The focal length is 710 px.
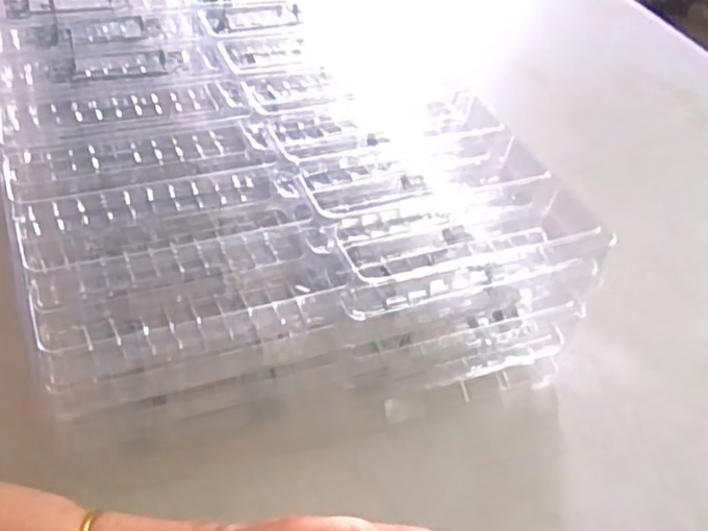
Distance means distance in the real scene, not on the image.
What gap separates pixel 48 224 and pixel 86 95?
13.0 cm

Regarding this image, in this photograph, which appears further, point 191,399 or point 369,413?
point 369,413

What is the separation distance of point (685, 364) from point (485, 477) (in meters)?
0.195

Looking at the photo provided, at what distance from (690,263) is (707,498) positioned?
0.205 meters

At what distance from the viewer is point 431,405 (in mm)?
476

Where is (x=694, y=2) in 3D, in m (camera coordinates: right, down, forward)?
(1.100, -0.866, 2.494)

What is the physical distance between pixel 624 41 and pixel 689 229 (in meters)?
0.346

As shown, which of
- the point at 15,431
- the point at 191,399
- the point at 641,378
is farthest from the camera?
the point at 641,378

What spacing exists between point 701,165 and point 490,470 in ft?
1.392

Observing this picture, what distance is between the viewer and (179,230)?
16.32 inches

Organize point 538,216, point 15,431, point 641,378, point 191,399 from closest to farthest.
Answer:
1. point 191,399
2. point 15,431
3. point 538,216
4. point 641,378

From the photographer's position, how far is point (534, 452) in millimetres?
474

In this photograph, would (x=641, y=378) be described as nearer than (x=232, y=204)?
No

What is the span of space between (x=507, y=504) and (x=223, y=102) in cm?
32.7

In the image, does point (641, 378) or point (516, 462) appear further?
point (641, 378)

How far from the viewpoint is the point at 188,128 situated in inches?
18.47

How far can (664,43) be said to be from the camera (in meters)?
0.892

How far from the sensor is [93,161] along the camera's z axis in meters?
0.445

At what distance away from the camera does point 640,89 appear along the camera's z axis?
2.691ft

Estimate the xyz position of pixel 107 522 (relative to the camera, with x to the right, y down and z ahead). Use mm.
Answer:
(-117, 122, 325)

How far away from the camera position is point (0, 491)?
0.322m

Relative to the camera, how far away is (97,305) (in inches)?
14.50

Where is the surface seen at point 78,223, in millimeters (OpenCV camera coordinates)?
(-167, -25, 408)
